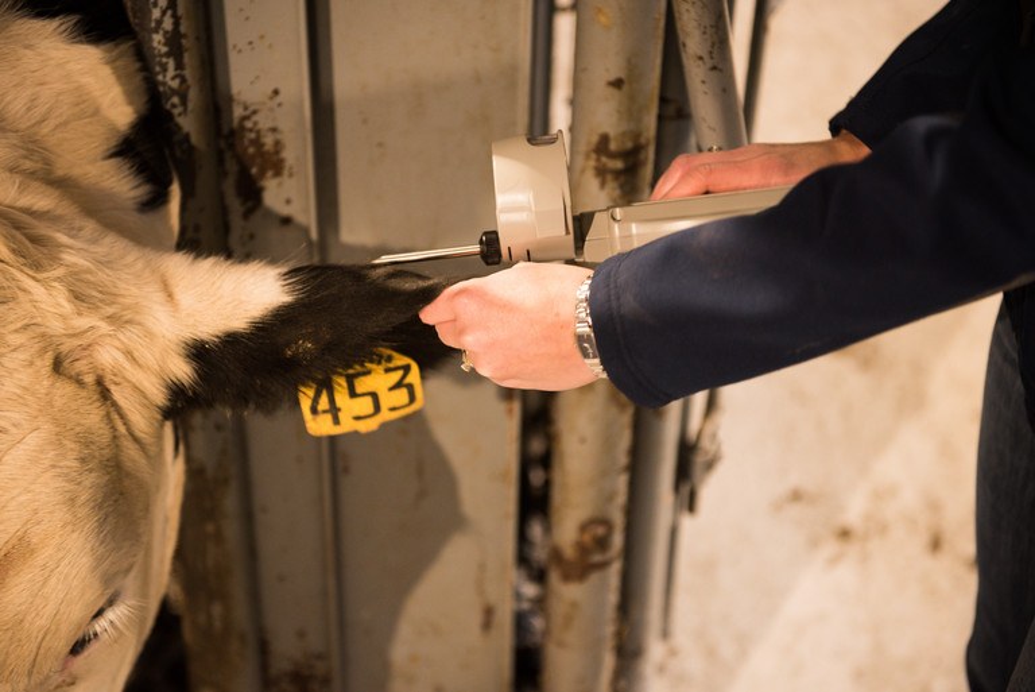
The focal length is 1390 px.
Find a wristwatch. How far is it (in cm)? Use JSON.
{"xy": [586, 331], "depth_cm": 76.4}
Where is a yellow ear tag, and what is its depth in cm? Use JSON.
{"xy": [363, 395], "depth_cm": 88.3}
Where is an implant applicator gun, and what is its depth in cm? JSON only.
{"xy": [563, 229], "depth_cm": 82.0}
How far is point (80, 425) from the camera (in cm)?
81.4
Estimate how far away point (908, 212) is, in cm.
68.6
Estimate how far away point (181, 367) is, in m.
0.849
